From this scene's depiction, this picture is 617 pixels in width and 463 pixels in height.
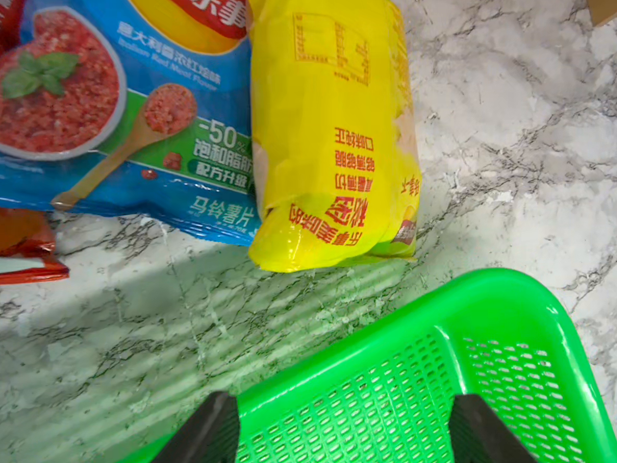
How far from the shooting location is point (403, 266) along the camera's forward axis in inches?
11.58

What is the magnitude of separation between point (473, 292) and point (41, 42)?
0.245 meters

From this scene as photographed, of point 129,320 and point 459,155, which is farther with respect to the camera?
point 459,155

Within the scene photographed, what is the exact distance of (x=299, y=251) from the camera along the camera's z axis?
184mm

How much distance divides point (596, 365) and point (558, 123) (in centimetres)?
23.9

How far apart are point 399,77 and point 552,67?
256 millimetres

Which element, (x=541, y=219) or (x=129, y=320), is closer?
(x=129, y=320)

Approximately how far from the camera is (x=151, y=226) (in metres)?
0.254

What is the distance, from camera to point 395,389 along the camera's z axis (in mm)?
283

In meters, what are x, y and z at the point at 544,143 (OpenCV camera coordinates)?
(0.249, -0.087, 0.342)

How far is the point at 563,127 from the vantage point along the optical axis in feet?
1.147

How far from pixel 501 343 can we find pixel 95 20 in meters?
0.308

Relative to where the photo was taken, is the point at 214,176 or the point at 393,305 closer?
the point at 214,176

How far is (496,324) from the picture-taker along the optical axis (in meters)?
0.242

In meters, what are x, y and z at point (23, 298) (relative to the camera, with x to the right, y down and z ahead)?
(-0.173, 0.037, 0.236)

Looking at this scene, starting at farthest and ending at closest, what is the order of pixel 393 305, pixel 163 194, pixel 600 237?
pixel 600 237 → pixel 393 305 → pixel 163 194

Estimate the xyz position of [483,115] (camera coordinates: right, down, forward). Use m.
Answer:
(0.174, -0.108, 0.326)

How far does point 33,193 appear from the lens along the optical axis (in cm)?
17.8

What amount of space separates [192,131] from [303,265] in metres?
0.091

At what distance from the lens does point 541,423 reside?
24.0 cm

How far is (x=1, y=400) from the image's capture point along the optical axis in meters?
0.231

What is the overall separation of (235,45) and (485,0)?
0.286 m

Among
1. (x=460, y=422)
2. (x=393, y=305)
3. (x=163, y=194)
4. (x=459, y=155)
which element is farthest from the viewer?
(x=459, y=155)
